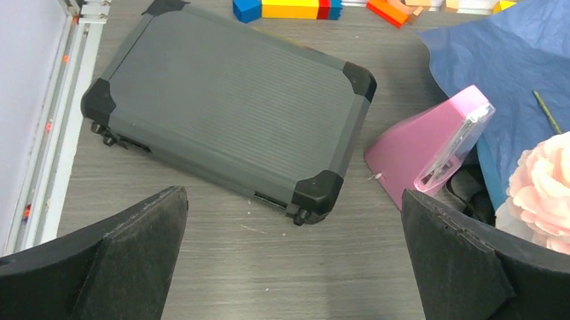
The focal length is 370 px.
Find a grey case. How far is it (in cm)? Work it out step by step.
Position in the image: (240, 105)
Edges: (115, 56), (351, 155)
Apparent size = sqrt((351 - 115)^2 + (155 - 56)^2) = 256 px
Real size: about 32.5 cm
Distance = focal length * real size / apparent size = 370 * 32.5 / 256 = 47.0 cm
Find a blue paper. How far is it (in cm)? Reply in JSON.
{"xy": [564, 47], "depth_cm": 68.0}
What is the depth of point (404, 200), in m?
0.14
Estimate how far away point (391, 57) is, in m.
0.64
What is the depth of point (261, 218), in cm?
50.7
